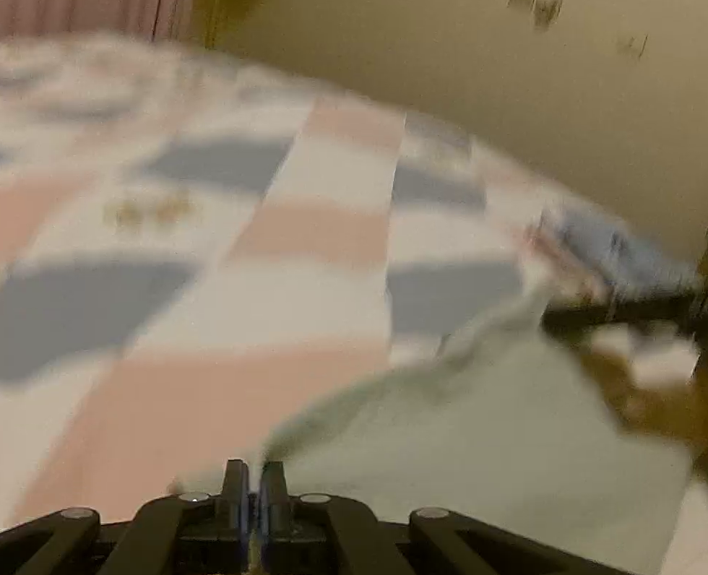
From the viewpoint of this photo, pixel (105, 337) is 9.8 inches away.
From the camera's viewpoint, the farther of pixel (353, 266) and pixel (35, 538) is pixel (353, 266).
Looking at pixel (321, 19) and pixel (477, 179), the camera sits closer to pixel (477, 179).
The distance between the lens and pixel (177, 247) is 14.1 inches.
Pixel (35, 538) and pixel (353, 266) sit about 13.9 inches from each other.
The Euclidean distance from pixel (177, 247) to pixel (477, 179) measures 20.4 inches.
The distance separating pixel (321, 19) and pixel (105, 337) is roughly 79.2 inches.
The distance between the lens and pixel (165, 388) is 8.8 inches.
